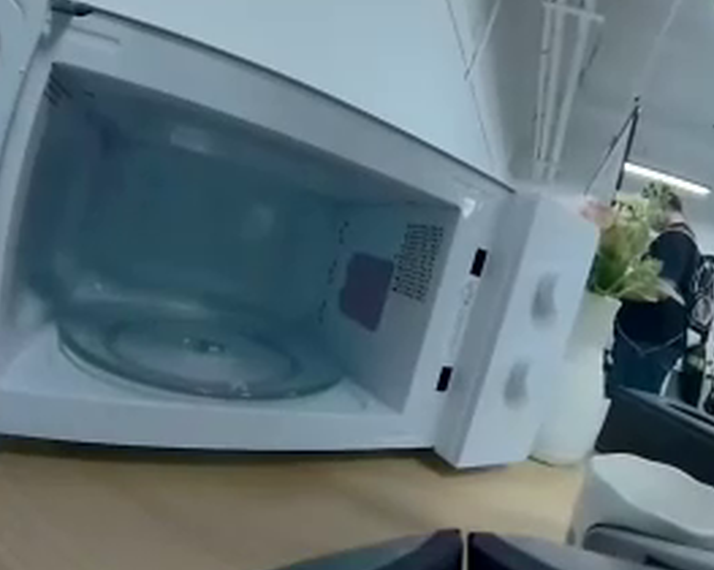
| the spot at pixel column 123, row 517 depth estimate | 20.6 centimetres |
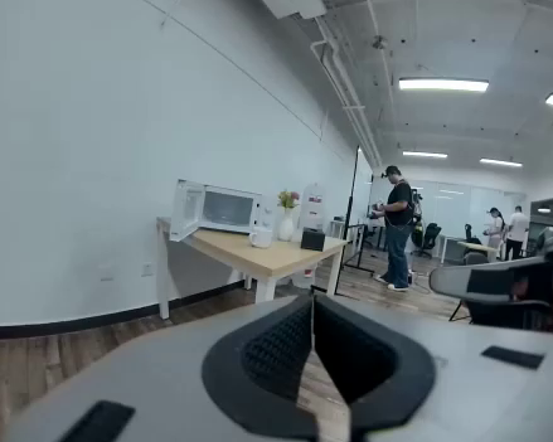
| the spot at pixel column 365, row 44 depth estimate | 210.4 centimetres |
